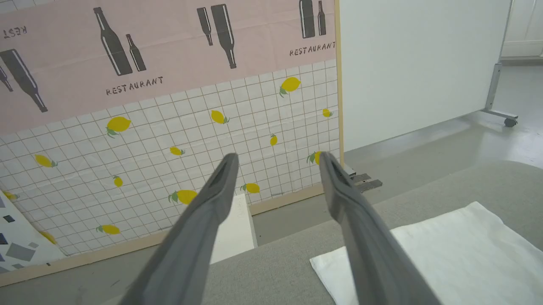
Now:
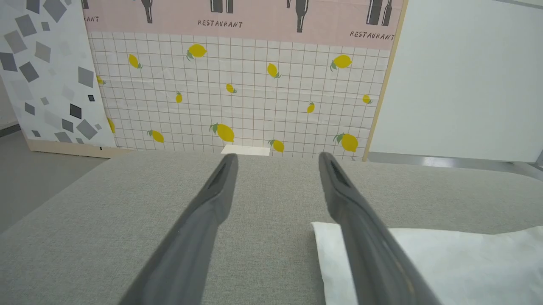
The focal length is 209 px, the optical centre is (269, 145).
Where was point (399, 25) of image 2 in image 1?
[337, 30]
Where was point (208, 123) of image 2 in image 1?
[164, 195]
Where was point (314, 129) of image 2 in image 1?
[285, 159]
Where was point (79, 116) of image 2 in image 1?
[3, 242]
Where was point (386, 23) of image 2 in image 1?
[323, 32]
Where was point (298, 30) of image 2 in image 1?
[232, 66]
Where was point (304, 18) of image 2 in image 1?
[234, 52]
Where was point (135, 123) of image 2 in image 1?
[76, 225]
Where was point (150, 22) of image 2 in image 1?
[44, 110]
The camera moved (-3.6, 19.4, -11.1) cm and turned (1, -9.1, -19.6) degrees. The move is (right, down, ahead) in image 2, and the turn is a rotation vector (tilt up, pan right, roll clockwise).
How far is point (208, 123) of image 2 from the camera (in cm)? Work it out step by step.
Same point in image 1: (164, 195)
Lens distortion: small
Corrected for the turn = (164, 195) rotated by (-1, 9.1, 19.6) degrees = (192, 165)
Disparity in y = 165 - 123 = 42 px
Pixels from centre = 165 - 145 = 20 px
Depth = (focal length * move down - pixels from centre * move ahead) / disparity = (209 * 19.4 - 20 * (-11.1)) / 42 = (4054.6 - (-222)) / 42 = 4276.6 / 42 = 101.8 cm
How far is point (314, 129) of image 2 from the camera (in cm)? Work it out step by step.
Same point in image 1: (285, 159)
Lens distortion: small
Corrected for the turn = (285, 159) rotated by (-1, 9.1, 19.6) degrees = (312, 173)
Disparity in y = 173 - 129 = 44 px
Pixels from centre = 173 - 145 = 28 px
Depth = (focal length * move down - pixels from centre * move ahead) / disparity = (209 * 19.4 - 28 * (-11.1)) / 44 = (4054.6 - (-310.8)) / 44 = 4365.4 / 44 = 99.2 cm
